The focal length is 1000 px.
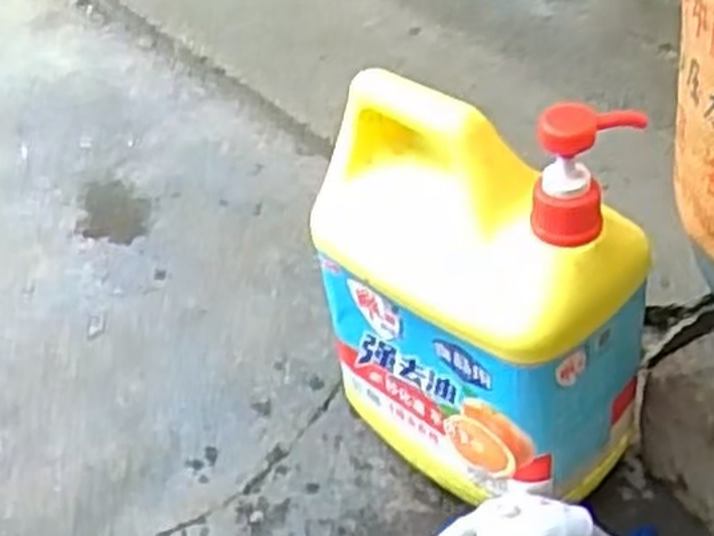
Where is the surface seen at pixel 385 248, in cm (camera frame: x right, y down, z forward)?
(1.7, -1.1, 59.1)

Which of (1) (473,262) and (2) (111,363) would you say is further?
(2) (111,363)

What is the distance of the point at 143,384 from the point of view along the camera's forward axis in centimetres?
84.5

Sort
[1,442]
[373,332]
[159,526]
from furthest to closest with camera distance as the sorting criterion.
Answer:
1. [1,442]
2. [159,526]
3. [373,332]

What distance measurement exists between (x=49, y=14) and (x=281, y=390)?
33.08 inches

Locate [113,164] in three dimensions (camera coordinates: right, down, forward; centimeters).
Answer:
(-26.8, -11.4, 109.9)

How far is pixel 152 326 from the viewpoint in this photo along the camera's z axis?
2.937 ft

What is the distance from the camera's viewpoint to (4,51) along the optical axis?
4.254 ft

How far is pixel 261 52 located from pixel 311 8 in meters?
0.080

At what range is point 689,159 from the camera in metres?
0.529

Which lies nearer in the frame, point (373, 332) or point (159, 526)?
point (373, 332)

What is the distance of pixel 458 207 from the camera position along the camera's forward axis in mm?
581

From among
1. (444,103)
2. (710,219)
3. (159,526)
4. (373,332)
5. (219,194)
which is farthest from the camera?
(219,194)

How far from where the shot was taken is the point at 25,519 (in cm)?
74.9

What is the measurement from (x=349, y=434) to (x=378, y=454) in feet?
0.106

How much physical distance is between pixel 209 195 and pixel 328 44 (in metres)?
0.259

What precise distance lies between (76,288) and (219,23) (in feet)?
1.552

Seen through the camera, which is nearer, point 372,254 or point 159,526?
point 372,254

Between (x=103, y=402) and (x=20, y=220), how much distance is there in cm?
29.1

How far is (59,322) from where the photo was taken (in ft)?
2.965

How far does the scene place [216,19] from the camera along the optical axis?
126.8cm

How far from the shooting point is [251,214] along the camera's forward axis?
39.24 inches

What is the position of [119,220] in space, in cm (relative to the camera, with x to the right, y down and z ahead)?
(-24.1, -4.8, 101.0)
